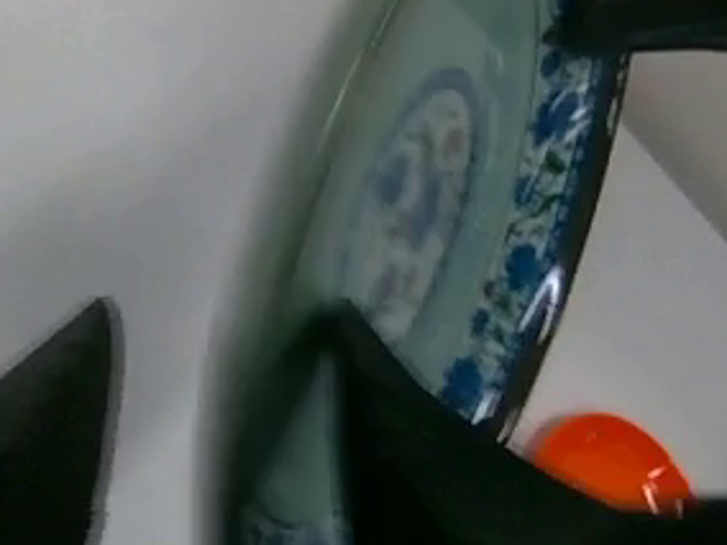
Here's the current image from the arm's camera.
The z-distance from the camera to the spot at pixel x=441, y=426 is 98 millimetres.
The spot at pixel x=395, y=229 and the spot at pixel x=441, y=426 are 74 millimetres apart.
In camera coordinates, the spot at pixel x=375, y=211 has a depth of 156 millimetres.
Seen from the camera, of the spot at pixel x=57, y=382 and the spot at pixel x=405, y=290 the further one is the spot at pixel x=405, y=290.
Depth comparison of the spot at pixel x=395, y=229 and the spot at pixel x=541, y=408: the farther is the spot at pixel x=541, y=408.
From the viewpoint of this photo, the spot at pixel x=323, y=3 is 656 millimetres away.
